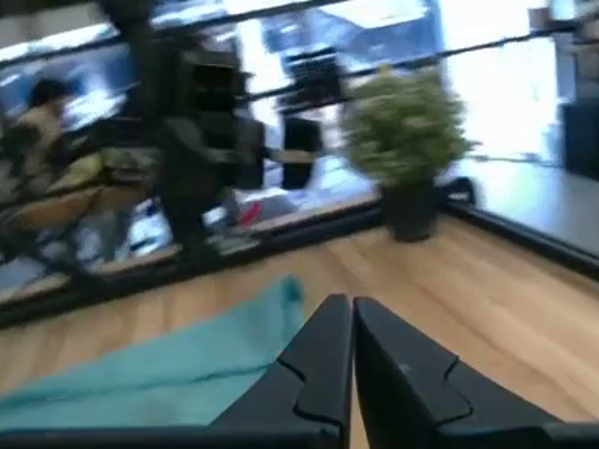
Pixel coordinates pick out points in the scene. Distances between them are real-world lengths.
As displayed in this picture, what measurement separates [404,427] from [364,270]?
0.56 m

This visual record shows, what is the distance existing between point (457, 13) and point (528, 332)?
4415 mm

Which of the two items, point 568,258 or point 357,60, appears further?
point 357,60

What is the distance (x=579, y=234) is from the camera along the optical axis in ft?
8.62

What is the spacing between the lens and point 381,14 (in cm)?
435.0

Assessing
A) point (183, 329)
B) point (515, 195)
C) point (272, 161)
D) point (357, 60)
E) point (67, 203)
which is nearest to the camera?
point (272, 161)

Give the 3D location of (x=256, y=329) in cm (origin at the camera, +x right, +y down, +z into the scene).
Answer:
(-4.3, 10.7, 51.4)

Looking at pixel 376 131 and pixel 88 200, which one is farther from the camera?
pixel 88 200

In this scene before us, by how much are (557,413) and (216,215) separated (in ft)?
1.81

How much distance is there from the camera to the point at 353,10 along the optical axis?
4.37 metres

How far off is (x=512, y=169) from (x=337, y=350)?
428.7 cm

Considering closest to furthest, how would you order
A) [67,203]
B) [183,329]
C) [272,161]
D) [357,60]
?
[272,161]
[183,329]
[67,203]
[357,60]

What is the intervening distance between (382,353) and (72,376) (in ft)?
1.66

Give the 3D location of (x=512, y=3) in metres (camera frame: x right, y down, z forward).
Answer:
(1.756, -1.815, 4.146)

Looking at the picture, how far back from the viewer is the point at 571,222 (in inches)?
109.25

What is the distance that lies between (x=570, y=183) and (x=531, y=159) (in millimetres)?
652

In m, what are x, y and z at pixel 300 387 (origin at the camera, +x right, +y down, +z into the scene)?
(0.000, 0.022, 0.067)

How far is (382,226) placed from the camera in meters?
0.76

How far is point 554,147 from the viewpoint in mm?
3857

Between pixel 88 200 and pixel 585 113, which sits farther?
pixel 585 113

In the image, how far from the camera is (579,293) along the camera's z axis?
0.47 m

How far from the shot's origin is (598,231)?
102.13 inches

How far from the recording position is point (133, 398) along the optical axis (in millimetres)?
453
